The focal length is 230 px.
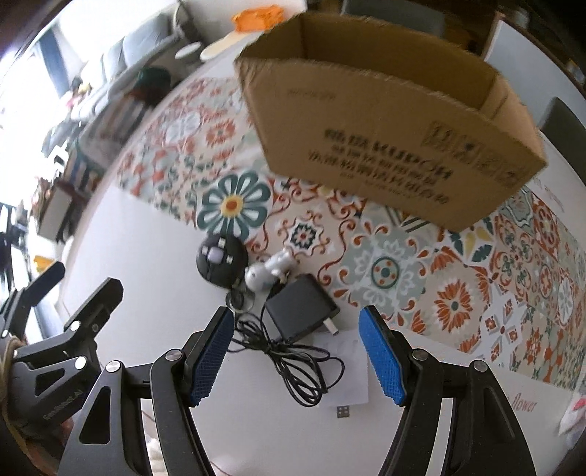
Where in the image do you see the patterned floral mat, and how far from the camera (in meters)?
(421, 264), 0.211 meters

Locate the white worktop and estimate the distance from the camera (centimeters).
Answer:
(154,256), 24.8 centimeters

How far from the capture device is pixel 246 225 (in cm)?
24.3

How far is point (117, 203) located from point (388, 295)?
0.418 metres

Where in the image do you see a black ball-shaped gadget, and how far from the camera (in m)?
(221, 261), 0.207 m

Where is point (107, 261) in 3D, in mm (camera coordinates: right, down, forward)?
(-292, 15, 258)

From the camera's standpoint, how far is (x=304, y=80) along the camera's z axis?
0.113m

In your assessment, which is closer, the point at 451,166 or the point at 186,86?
the point at 451,166

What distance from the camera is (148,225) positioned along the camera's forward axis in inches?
10.30

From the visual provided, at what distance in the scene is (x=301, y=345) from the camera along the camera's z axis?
0.179 m

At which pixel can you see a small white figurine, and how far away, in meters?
(270, 271), 0.204 meters

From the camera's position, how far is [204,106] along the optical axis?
0.318 meters

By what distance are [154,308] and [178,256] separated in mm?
73

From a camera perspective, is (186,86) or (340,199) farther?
(186,86)

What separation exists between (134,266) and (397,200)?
1.088 feet

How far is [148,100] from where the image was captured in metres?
0.368

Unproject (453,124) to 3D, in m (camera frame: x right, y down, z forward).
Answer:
(0.094, -0.077, 0.095)

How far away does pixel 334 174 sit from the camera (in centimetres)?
21.0

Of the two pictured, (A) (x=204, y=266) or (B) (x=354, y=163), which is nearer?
(B) (x=354, y=163)

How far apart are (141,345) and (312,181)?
0.956 feet

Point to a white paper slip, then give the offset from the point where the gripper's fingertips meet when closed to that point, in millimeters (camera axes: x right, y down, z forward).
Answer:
(351, 377), offset (48, 76, 47)

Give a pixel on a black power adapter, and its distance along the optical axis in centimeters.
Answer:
(301,311), 18.3 centimeters

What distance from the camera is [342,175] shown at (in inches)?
8.08
